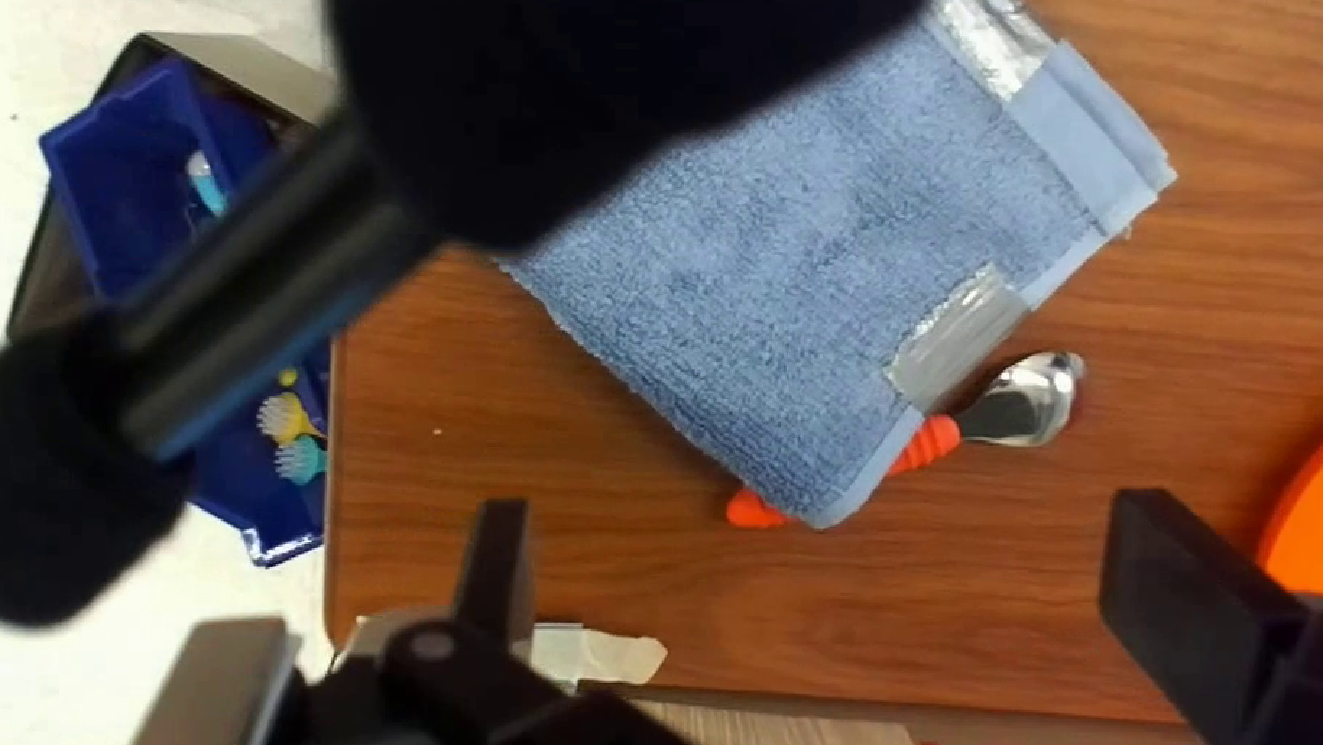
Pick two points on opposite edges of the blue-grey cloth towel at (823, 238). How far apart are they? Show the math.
Physical span ≈ 13.3 cm
Endpoints: (658, 410), (977, 79)
Apparent span = √((977 - 658)² + (410 - 79)²) = 460 px
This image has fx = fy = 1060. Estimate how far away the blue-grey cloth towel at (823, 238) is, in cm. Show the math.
Depth = focal length · physical span / apparent span = 1060 · 13.3 / 460 = 30.6 cm
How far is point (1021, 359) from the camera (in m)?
0.36
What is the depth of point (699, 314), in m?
0.31
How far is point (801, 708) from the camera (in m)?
0.39
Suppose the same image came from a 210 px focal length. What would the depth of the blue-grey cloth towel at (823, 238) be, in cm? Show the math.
Depth = focal length · physical span / apparent span = 210 · 13.3 / 460 = 6.1 cm
